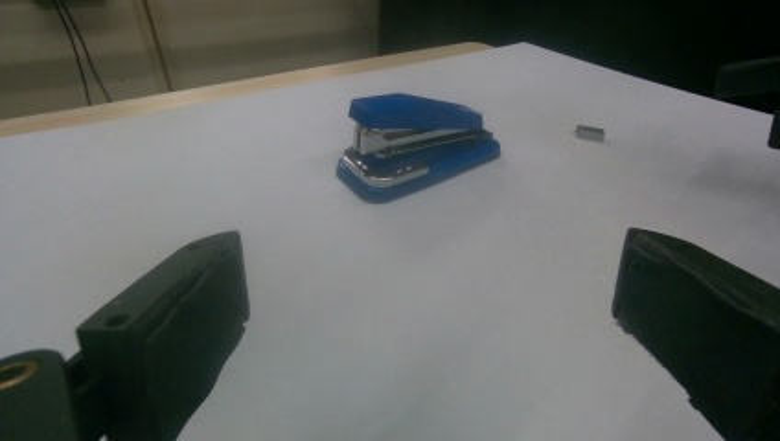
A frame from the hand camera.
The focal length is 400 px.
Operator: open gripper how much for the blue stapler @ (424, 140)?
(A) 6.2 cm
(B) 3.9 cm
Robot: (A) 6.2 cm
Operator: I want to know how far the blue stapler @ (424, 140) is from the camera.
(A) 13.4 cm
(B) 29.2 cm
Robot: (B) 29.2 cm
